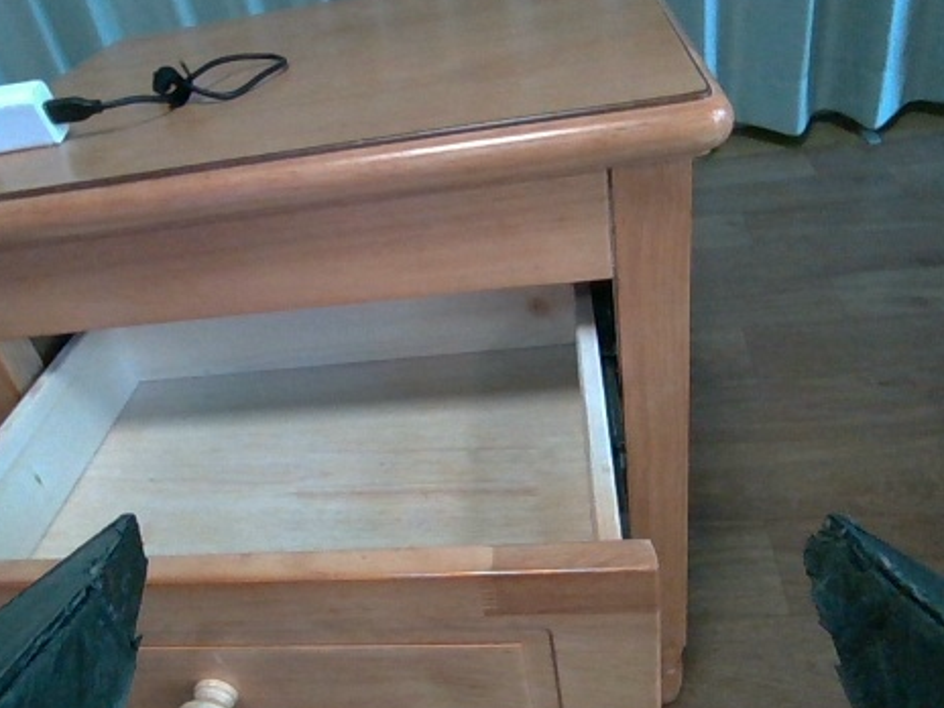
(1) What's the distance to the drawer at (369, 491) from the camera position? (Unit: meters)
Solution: 0.488 m
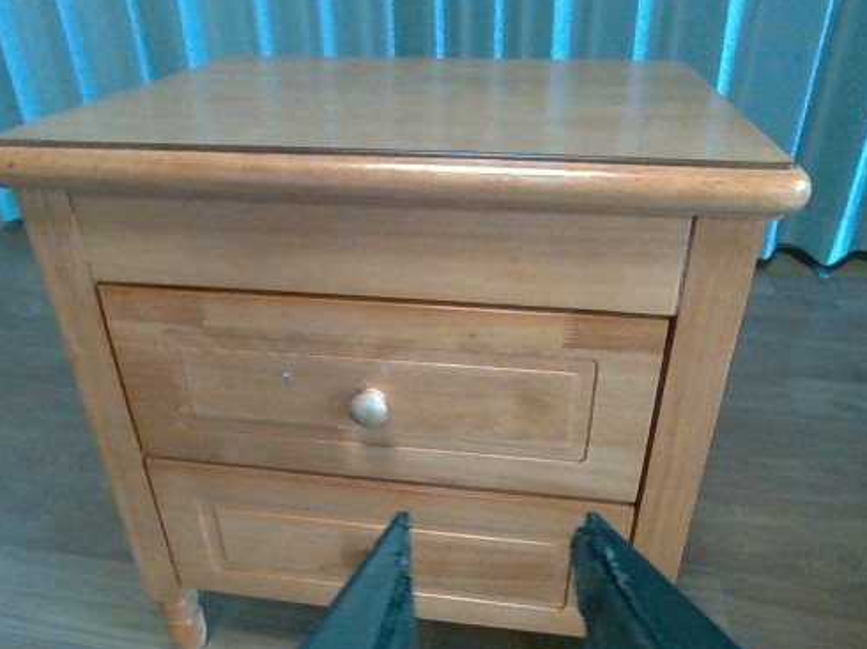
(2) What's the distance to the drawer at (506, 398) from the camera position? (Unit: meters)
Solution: 0.466 m
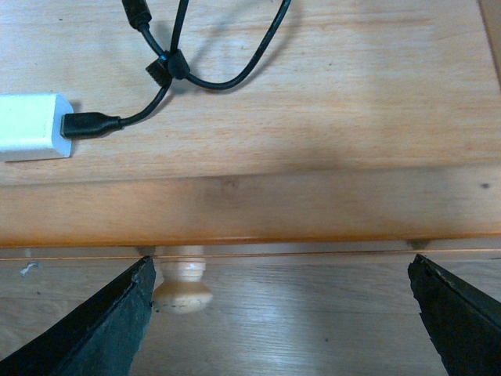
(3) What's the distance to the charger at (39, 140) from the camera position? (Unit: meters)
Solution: 0.156 m
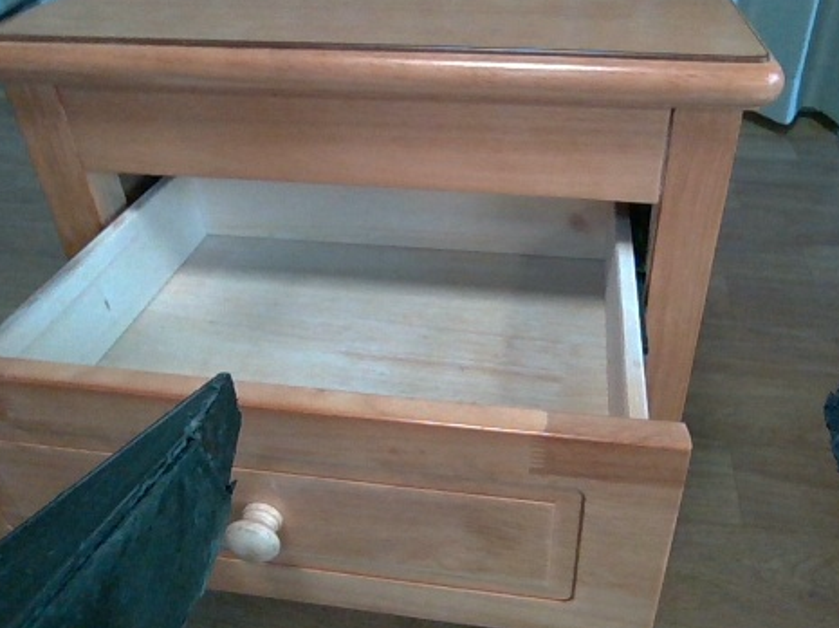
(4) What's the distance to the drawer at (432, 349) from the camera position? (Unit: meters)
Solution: 0.490 m
